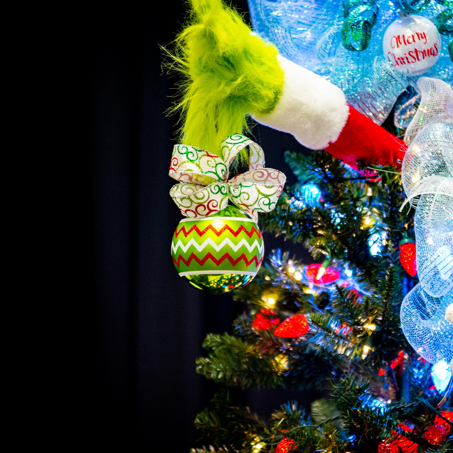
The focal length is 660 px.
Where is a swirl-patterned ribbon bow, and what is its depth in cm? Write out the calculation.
Pixel: (215, 182)
Edges: (169, 174), (283, 182)
Size in the image = sqrt((283 - 169)^2 + (182 - 174)^2) = 114 px
Real size ≈ 12.1 cm
Distance from the camera = focal length * real size / size in the image = 660 * 12.1 / 114 = 70.1 cm
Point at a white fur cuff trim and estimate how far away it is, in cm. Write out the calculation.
Pixel: (307, 108)
Edges: (278, 57), (336, 139)
Size in the image = sqrt((336 - 278)^2 + (139 - 57)^2) = 100 px
Real size ≈ 11.3 cm
Distance from the camera = focal length * real size / size in the image = 660 * 11.3 / 100 = 74.6 cm
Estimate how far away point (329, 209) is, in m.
0.837
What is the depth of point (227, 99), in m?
0.714
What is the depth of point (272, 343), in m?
0.898
